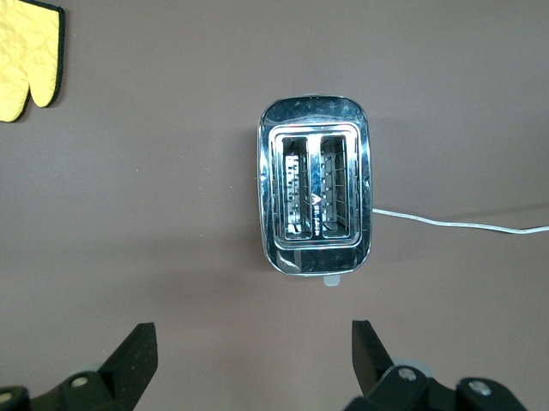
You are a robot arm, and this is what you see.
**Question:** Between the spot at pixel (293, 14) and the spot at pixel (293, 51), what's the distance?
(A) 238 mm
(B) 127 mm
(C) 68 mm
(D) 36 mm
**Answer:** C

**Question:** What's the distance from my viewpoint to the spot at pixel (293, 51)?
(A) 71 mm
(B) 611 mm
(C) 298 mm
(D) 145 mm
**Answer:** B

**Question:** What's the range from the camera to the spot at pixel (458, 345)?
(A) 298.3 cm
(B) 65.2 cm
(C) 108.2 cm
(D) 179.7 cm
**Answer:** B

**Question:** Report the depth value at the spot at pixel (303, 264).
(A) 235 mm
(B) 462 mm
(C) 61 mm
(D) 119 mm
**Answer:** B

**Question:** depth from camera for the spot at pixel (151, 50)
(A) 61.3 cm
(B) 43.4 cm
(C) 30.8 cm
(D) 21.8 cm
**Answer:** A

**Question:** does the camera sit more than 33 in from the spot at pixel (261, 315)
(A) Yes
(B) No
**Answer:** B

